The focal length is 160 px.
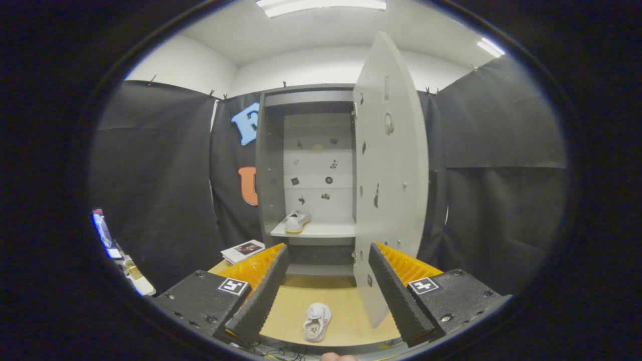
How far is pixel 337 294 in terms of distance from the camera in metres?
0.554

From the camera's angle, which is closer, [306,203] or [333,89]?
[333,89]

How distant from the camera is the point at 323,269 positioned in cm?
59.0

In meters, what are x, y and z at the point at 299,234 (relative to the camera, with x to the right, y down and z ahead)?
(-0.095, 0.196, 0.567)

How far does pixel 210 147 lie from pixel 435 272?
129.0 cm

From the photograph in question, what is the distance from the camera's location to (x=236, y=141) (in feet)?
3.138

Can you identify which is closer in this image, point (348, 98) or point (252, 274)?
point (252, 274)

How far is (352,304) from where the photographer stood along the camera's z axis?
1.556ft

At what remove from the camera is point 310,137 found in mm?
807

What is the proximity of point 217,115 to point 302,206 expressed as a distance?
3.305 feet

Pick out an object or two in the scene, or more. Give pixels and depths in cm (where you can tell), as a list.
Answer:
- lit screen [103,231]
- white walls [190,67]
- booklet [243,250]: 73.4 cm
- wooden bench [346,311]

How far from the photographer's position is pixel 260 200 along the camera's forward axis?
0.548m

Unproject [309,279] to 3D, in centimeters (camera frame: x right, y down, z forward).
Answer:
(-7.6, 51.0, 67.2)

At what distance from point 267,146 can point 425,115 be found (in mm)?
1010

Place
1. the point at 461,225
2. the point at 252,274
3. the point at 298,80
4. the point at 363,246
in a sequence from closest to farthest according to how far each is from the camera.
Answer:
the point at 252,274
the point at 363,246
the point at 461,225
the point at 298,80

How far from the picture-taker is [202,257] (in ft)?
2.612

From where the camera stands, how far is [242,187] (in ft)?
3.177

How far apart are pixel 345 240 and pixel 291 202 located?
367 millimetres
